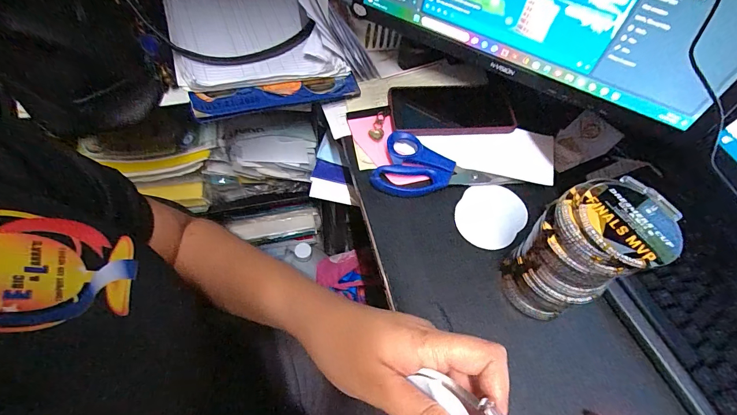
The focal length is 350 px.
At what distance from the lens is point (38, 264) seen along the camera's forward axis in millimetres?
181

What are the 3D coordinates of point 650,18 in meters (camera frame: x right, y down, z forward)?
(0.280, -0.187, 0.350)

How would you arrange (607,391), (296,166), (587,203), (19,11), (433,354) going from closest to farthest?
(433,354), (587,203), (607,391), (19,11), (296,166)

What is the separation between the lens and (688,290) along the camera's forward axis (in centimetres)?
36.6

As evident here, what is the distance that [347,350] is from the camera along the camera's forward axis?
8.44 inches

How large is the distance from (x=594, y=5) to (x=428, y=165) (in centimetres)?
23.6

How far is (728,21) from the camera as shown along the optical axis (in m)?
0.33

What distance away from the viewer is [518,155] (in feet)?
2.27

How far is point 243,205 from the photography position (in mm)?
797

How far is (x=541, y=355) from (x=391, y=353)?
0.22 meters

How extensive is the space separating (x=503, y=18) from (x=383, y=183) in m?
0.24

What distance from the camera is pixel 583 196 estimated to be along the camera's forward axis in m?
0.29

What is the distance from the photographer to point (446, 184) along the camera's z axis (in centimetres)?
44.0

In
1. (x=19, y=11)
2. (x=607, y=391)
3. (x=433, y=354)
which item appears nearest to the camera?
(x=433, y=354)

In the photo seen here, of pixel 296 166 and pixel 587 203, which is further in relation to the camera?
pixel 296 166

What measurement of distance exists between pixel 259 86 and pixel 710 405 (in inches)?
23.30

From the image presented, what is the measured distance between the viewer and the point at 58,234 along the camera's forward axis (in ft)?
0.63

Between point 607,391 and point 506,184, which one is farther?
point 506,184

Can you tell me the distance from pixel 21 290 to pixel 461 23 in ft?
1.56

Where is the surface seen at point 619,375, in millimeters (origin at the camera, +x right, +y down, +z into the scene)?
(238, 159, 335)

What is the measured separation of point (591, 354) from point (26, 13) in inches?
26.33

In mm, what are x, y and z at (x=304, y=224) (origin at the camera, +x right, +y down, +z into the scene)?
(-168, 45, 929)
